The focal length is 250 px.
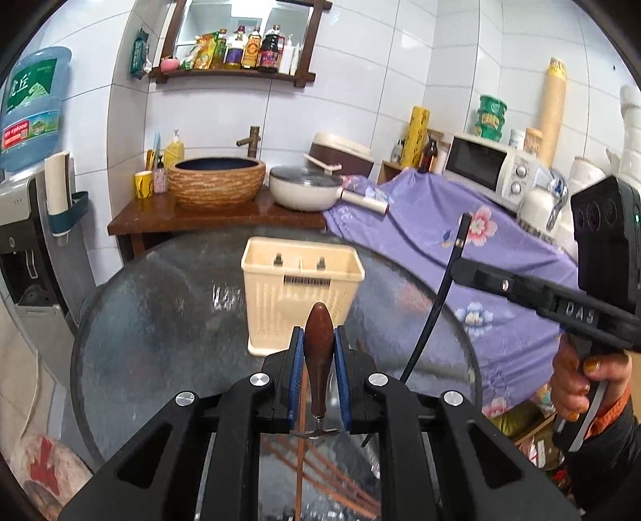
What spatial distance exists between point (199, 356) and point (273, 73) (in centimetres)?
108.2

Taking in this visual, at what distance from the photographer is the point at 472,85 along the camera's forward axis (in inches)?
31.07

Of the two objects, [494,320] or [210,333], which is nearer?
[210,333]

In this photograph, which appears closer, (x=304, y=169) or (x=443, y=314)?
(x=443, y=314)

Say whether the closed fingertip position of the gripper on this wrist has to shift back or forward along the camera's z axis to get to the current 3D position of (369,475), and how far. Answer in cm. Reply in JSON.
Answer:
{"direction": "forward", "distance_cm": 8.0}

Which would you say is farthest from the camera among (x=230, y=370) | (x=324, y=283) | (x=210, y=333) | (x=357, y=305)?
(x=357, y=305)

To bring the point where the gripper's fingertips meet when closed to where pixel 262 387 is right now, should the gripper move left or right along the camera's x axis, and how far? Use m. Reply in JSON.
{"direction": "left", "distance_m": 0.019}

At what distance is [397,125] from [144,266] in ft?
4.603

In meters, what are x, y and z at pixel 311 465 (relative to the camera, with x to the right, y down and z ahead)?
(-0.010, 0.226, 0.217)

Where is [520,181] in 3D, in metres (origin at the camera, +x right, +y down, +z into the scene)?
(0.750, -0.330, 0.646)

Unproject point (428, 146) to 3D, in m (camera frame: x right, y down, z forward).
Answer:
(0.526, -0.595, 1.005)

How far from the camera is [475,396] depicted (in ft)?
1.044

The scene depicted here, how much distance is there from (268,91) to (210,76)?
0.294m

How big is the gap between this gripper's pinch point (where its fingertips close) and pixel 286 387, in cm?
5.4

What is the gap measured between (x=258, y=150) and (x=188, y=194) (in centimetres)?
50.6

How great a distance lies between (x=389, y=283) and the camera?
0.577 metres

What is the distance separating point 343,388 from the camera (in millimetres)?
78

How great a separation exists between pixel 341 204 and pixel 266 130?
547mm

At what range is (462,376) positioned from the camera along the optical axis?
359 mm

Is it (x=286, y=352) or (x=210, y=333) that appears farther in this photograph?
(x=210, y=333)

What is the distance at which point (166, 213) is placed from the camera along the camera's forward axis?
71.4 cm

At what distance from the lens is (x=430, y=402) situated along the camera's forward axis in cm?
6.8

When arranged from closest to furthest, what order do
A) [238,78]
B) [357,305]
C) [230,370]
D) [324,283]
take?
[324,283], [230,370], [357,305], [238,78]

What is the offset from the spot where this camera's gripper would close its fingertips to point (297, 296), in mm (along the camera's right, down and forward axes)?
(-26, -3, 157)

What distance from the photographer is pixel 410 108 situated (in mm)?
1159

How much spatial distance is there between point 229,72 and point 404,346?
117.0 centimetres

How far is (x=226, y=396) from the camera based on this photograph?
0.067 m
